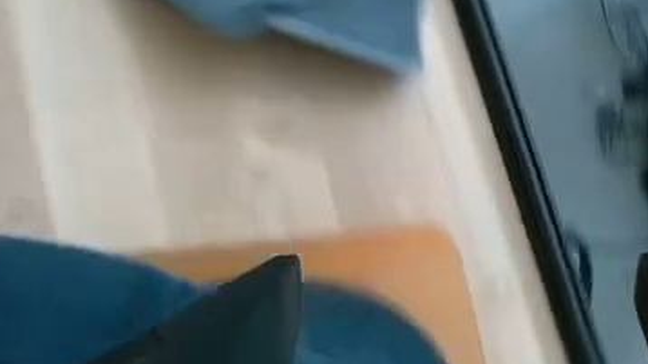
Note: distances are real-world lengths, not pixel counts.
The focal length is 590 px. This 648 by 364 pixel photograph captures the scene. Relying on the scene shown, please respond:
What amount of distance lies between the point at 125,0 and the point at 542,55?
79.13 inches

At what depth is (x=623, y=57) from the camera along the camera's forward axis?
2409 mm

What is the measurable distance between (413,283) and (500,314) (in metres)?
0.07

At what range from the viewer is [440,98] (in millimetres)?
411

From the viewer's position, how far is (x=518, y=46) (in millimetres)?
2001

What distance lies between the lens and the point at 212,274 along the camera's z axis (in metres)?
0.29

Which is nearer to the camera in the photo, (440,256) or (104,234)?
(104,234)

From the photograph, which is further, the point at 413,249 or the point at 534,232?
the point at 534,232

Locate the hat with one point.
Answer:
[46,337]

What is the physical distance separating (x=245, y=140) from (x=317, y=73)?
0.07m

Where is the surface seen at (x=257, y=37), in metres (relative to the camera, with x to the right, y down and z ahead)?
(-0.037, -0.083, 0.345)

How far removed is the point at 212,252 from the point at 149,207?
3.6 cm

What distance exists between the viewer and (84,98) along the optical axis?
0.28m

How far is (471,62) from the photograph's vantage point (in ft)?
1.45

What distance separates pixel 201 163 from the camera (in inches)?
11.93

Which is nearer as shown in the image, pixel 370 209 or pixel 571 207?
pixel 370 209

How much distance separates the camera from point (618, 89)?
230.2cm

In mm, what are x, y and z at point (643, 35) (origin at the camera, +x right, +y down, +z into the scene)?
(1471, -678, 2507)
